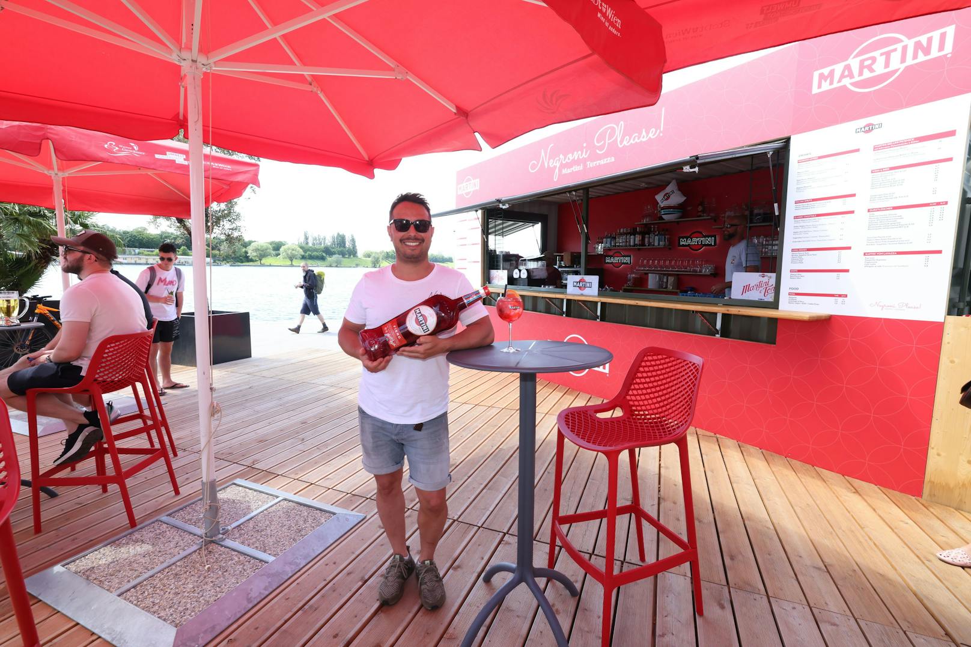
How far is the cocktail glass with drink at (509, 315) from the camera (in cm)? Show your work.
Endpoints: (506, 287), (506, 352)
Physical span ≈ 29.6 cm
Span in the image = 352 - 287 = 65 px
Focal length ≈ 430 px
Depth = focal length · physical span / span in the image = 430 · 29.6 / 65 = 195.8 cm
